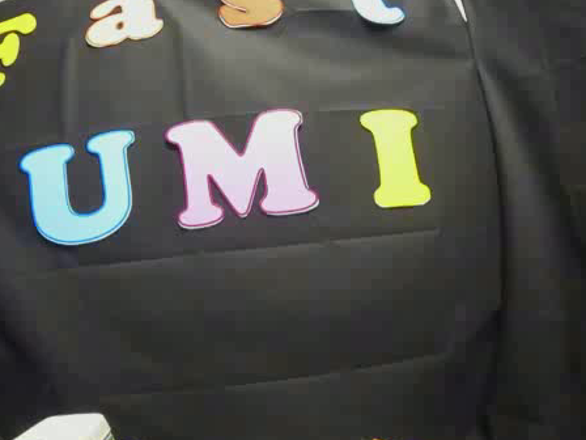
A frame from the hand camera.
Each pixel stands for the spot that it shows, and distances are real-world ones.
Q: distance between pixel (43, 240) and pixel (251, 38)?
A: 819 mm
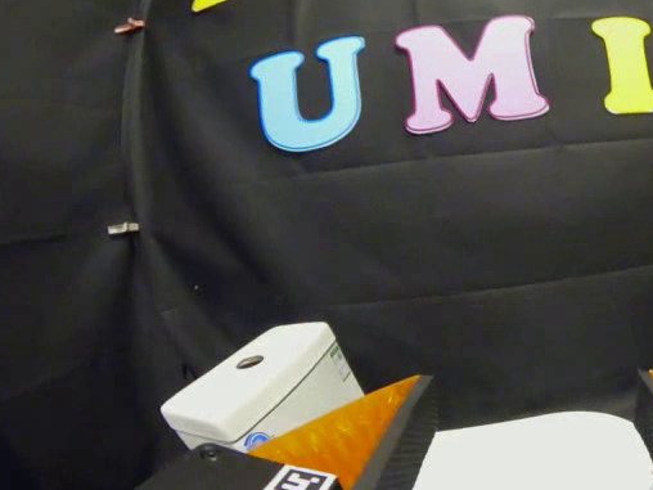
Q: distance between pixel (401, 183) and pixel (468, 327)?
A: 400 mm
